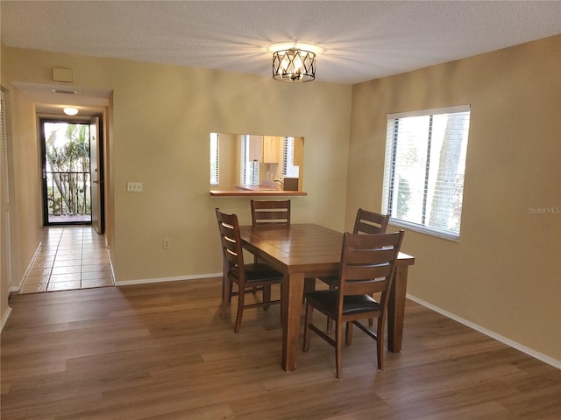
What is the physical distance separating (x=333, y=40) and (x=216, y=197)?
2190mm

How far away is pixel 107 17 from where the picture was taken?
111 inches

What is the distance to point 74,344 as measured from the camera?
3023 millimetres

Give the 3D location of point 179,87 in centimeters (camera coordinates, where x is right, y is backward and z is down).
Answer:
(-104, -433, -125)

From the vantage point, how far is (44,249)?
586 centimetres

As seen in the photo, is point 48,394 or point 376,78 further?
point 376,78

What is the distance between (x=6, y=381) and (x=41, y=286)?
1.93 metres

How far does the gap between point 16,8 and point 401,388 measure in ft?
11.1

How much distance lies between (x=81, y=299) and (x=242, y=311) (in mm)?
1690

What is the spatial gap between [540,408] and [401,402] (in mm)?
800

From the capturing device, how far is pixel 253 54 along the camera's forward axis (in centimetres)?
368

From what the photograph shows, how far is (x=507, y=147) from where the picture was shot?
129 inches

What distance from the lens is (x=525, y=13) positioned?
2496 mm

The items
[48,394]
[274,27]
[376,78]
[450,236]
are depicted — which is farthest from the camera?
[376,78]

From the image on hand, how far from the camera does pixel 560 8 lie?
240cm

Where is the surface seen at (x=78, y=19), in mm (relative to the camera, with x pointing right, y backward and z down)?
(-1377, -2877, -1300)

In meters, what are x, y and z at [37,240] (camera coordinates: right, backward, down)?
(-3.42, -5.94, 0.43)

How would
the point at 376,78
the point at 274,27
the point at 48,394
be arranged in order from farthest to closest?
the point at 376,78
the point at 274,27
the point at 48,394

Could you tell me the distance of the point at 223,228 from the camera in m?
3.32

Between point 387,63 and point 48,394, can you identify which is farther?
point 387,63

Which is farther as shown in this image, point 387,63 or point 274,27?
point 387,63

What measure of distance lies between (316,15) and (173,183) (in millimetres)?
2467

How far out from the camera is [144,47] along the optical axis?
3.59 m
